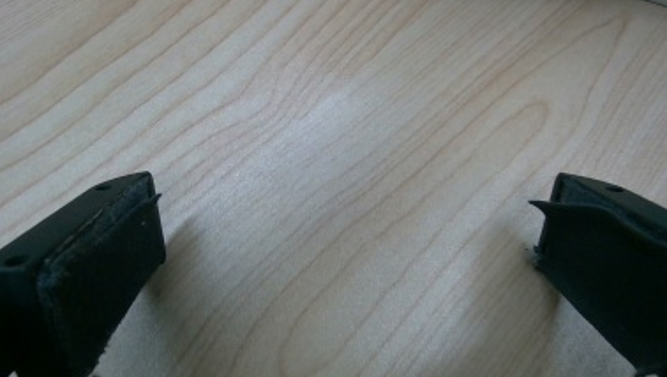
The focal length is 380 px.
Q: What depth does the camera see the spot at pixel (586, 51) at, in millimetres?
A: Roughly 128 millimetres.
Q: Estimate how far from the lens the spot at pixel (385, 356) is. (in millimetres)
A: Roughly 96 millimetres.
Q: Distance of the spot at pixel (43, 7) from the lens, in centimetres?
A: Roughly 12.9 centimetres.
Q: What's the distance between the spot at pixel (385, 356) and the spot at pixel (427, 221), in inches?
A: Roughly 1.5 inches.
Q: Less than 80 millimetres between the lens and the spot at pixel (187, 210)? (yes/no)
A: No.
